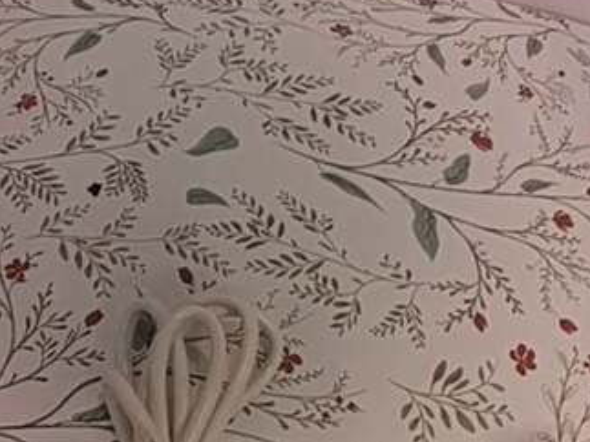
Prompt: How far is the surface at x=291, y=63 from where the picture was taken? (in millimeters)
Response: It's about 403 mm away.

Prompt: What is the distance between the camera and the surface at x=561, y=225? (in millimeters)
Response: I'd estimate 368 mm.

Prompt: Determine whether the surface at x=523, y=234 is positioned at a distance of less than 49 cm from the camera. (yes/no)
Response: yes

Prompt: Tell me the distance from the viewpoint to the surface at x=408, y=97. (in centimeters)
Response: About 40.3 cm.

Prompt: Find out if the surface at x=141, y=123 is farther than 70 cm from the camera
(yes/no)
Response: no

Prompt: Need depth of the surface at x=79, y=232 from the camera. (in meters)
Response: Around 0.306 m.

